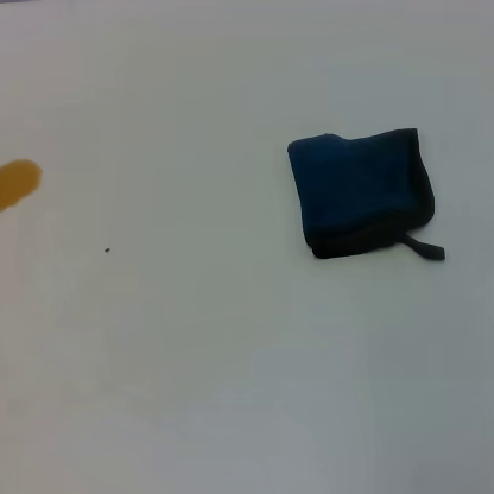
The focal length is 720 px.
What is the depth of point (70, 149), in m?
0.642
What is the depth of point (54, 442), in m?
0.500
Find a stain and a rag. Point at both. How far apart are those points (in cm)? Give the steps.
Stain: pixel (11, 184), depth: about 62.4 cm
Rag: pixel (360, 189), depth: about 58.6 cm
Gap across the image: about 29.7 cm
Depth gap = 62.4 - 58.6 = 3.8 cm
Total distance = sqrt(gap across the image^2 + depth gap^2) = sqrt(29.7^2 + 3.8^2) = 29.9 cm
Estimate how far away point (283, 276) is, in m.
0.561
